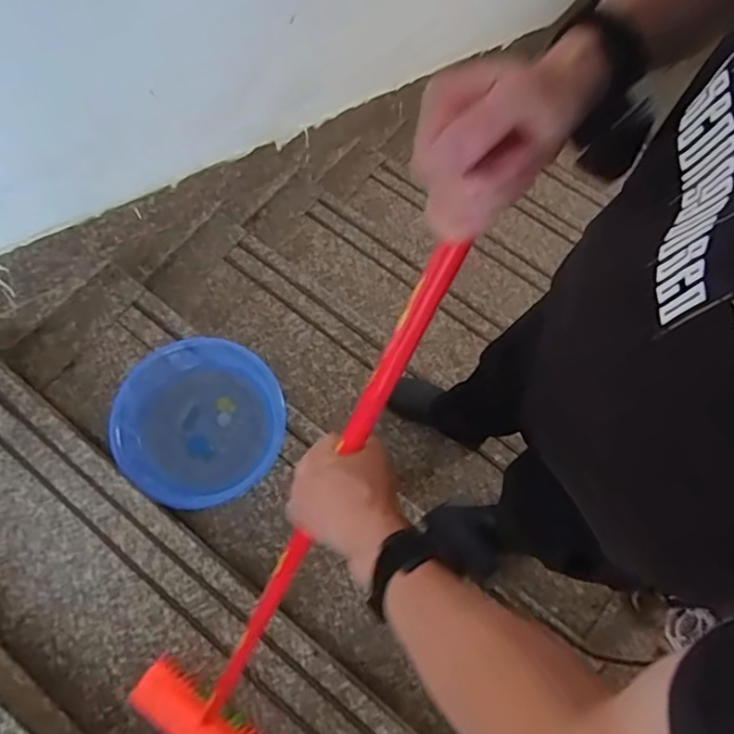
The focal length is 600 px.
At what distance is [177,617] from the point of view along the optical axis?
978 mm

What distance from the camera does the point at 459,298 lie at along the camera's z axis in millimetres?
1623

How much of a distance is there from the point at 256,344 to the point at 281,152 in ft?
1.85

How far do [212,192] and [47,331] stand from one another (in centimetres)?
50.4

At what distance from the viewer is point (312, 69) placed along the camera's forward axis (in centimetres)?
154.1

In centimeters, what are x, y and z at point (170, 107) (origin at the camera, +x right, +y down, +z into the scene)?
(-37.9, -50.0, 115.8)

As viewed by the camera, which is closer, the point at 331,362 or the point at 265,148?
the point at 331,362

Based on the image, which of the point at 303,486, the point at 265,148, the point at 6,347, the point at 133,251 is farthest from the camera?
the point at 265,148

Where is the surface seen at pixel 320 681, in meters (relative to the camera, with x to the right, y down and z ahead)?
(-0.074, 0.500, 0.956)

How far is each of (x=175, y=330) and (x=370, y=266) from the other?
58.1 centimetres

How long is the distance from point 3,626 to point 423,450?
33.27 inches

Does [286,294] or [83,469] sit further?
[286,294]

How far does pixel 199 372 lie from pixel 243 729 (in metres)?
0.64

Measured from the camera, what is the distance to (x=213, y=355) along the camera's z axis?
1217 mm

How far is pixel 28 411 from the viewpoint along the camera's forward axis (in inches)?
42.54

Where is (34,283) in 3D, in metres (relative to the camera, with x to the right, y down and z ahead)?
(-0.662, -0.167, 1.199)

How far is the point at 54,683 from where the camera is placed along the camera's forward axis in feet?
3.10

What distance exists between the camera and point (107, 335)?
1277 millimetres

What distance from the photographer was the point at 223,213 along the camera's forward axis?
156.2 centimetres

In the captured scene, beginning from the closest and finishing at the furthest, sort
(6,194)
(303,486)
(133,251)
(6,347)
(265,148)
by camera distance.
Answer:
1. (303,486)
2. (6,194)
3. (6,347)
4. (133,251)
5. (265,148)

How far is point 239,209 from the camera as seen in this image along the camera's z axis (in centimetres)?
162.2

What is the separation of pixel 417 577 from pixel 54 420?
35.25 inches

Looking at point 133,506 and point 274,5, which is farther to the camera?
point 274,5
